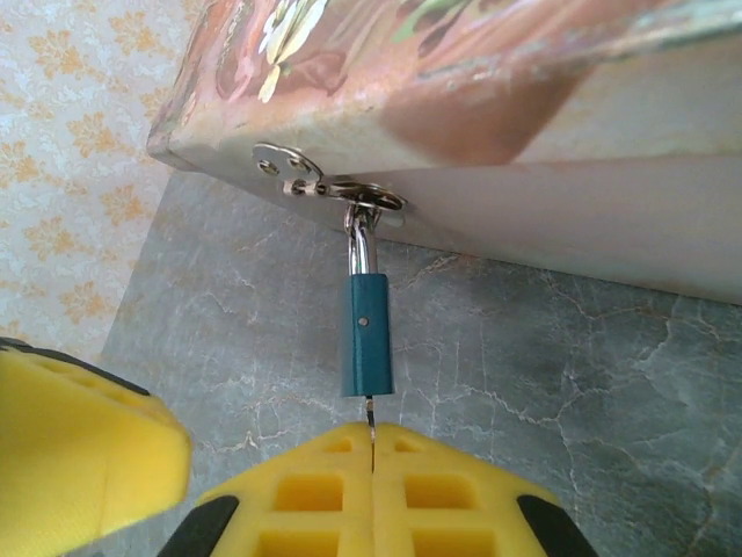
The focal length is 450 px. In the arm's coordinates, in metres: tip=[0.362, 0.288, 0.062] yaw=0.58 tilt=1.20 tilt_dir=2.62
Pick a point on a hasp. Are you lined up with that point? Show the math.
Hasp: at (331, 186)
Spot straight below the gripper: (502, 464)
Offset right in the image ≈ 0.012 m, ignoring height (the point only appears left of the landing spot because of the viewpoint)
Offset up in the image ≈ 0.048 m
Image right, in the arm's axes = (cos(yaw), sin(yaw)) = (cos(0.58), sin(0.58)) = (0.836, 0.548)
Image up, in the arm's axes = (-sin(yaw), cos(yaw)) = (-0.548, 0.836)
Move = offset right × image right + offset up × image up = 0.012 × (0.836, 0.548) + 0.048 × (-0.548, 0.836) = (-0.016, 0.047) m
New position = tip + move = (0.362, 0.288) + (-0.016, 0.047) = (0.346, 0.335) m
Length of the move = √((-0.016)² + 0.047²) = 0.050 m
Lined up (within 0.02 m)? 0.050 ≥ 0.02, so no
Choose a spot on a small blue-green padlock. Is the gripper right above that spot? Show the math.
Small blue-green padlock: at (366, 334)
Spot straight below the gripper: (502, 464)
Offset right in the image ≈ 0.012 m, ignoring height (the point only appears left of the landing spot because of the viewpoint)
Offset up in the image ≈ 0.018 m
Image right, in the arm's axes = (cos(yaw), sin(yaw)) = (cos(0.58), sin(0.58)) = (0.836, 0.548)
Image up, in the arm's axes = (-sin(yaw), cos(yaw)) = (-0.548, 0.836)
Move = offset right × image right + offset up × image up = 0.012 × (0.836, 0.548) + 0.018 × (-0.548, 0.836) = (0.000, 0.022) m
New position = tip + move = (0.362, 0.288) + (0.000, 0.022) = (0.362, 0.310) m
Length of the move = √(0.000² + 0.022²) = 0.022 m
Lined up (within 0.02 m)? 0.022 ≥ 0.02, so no
